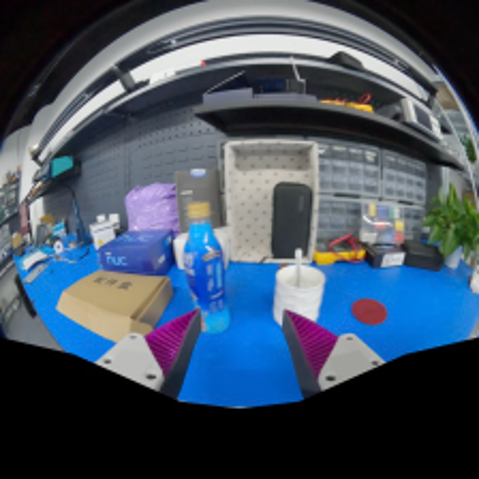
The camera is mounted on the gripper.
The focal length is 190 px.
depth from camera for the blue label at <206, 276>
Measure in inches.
10.0 inches.
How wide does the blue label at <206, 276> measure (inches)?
I'd put it at 2.1 inches.
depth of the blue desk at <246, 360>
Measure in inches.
9.3 inches from the camera.
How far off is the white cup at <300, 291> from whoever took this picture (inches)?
Looks like 10.2 inches.
